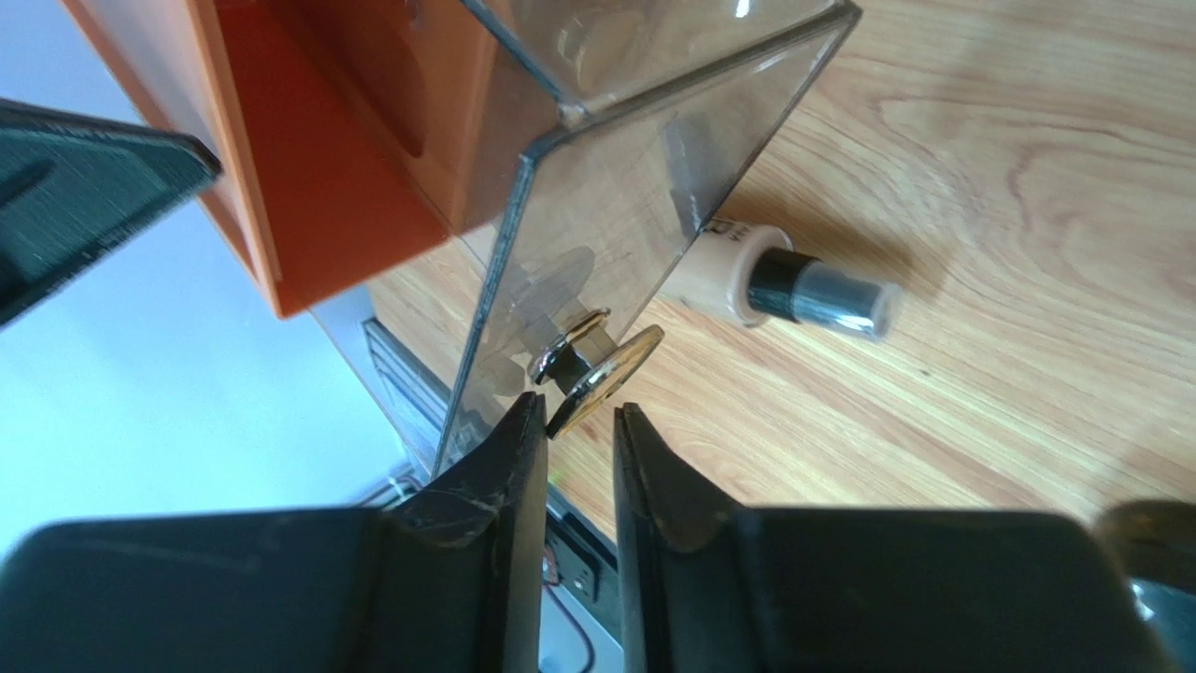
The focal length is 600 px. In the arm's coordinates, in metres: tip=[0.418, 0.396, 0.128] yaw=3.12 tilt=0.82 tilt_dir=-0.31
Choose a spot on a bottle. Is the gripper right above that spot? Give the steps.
Bottle: at (741, 279)
Going straight down, the gripper lands at: (779, 269)
Offset right in the picture ≈ -0.009 m
Offset up in the picture ≈ -0.004 m
Picture right, in the arm's axes = (cos(yaw), sin(yaw)) = (cos(3.12), sin(3.12)) = (-1.000, 0.022)
Picture up, in the arm's axes = (-sin(yaw), cos(yaw)) = (-0.022, -1.000)
Move = offset right * picture right + offset up * picture up = -0.009 * (-1.000, 0.022) + (-0.004) * (-0.022, -1.000) = (0.009, 0.004) m
Goal = tip + move = (0.418, 0.396) + (0.009, 0.004) = (0.427, 0.400) m
Length of the move = sqrt(0.009^2 + 0.004^2) = 0.010 m
Lined up (within 0.02 m)? 0.010 < 0.02, so yes
